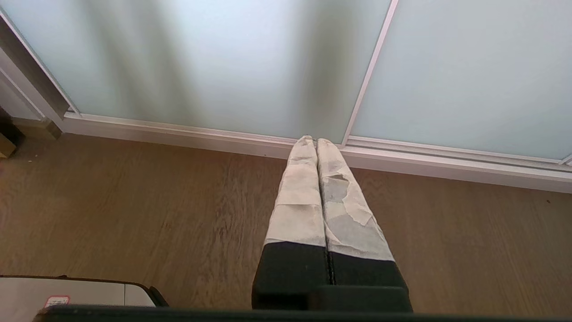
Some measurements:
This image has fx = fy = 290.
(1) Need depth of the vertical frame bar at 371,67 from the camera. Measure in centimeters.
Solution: 62.2
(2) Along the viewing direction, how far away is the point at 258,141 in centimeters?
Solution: 85.2
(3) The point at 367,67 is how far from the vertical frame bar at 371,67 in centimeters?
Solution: 0.9
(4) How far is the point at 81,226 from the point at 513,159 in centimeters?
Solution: 123.7
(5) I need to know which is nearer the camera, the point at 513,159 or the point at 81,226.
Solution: point at 81,226
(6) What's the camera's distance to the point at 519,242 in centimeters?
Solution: 82.8
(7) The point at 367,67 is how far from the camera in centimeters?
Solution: 62.6
